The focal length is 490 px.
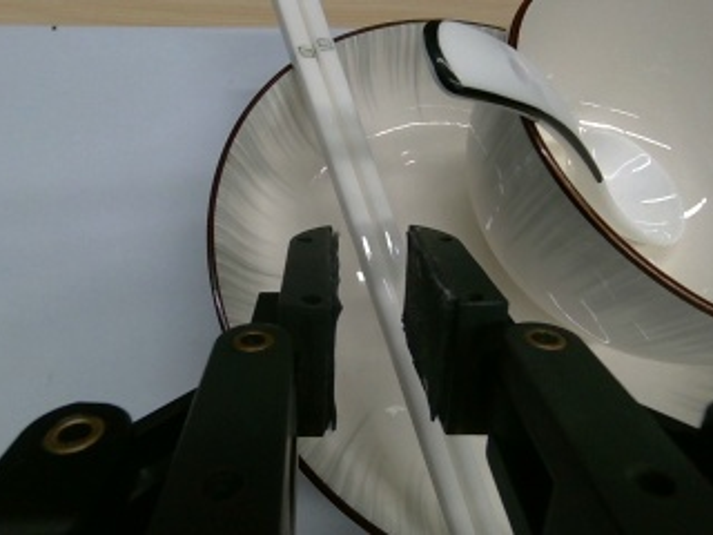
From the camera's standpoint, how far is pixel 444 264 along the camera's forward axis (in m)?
0.086

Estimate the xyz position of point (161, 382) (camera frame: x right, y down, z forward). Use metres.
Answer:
(-0.055, 0.033, 0.135)

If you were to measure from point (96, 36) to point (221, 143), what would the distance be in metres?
0.067

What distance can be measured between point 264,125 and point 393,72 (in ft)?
0.197

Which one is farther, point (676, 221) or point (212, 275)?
point (676, 221)

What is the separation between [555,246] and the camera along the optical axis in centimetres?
10.9

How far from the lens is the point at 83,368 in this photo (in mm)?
131

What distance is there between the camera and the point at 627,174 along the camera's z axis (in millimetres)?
164

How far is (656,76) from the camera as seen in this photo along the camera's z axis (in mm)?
161

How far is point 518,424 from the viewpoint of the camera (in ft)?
0.227

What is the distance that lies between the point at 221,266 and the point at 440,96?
115 millimetres

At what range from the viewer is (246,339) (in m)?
0.070

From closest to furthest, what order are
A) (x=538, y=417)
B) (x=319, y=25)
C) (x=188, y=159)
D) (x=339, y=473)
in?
(x=538, y=417) → (x=339, y=473) → (x=319, y=25) → (x=188, y=159)

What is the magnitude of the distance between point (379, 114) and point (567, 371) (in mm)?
136

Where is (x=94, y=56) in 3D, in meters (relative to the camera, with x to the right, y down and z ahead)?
(-0.098, -0.079, 0.176)

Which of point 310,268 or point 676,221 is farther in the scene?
point 676,221

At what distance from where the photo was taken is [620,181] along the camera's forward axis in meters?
0.164

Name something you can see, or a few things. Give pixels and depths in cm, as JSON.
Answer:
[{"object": "white ribbed plate", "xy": [277, 166], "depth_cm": 15.2}, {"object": "white spoon", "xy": [533, 101], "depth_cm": 9.6}]
